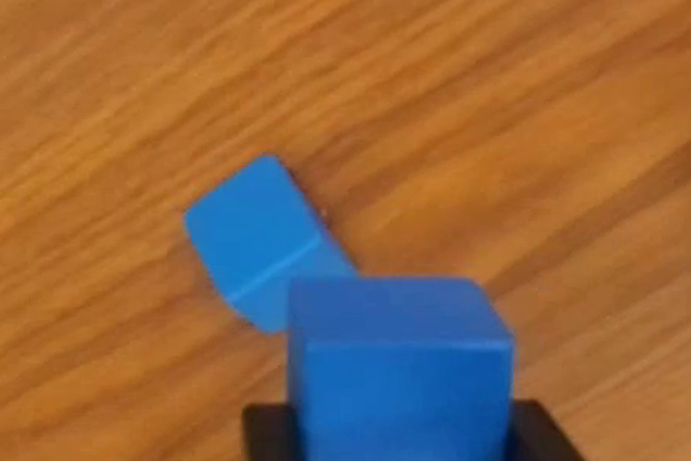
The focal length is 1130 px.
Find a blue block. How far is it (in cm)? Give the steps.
Location: (260, 239)
Edge pixels: (214, 283), (314, 213)
Apparent size = √((314 - 214)² + (283 - 213)²) = 122 px
True size ≈ 3.0 cm
Distance from the camera = focal length × true size / apparent size = 1130 × 3.0 / 122 = 27.8 cm
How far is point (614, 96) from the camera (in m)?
0.280
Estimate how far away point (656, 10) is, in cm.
27.2
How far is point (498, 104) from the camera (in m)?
0.281
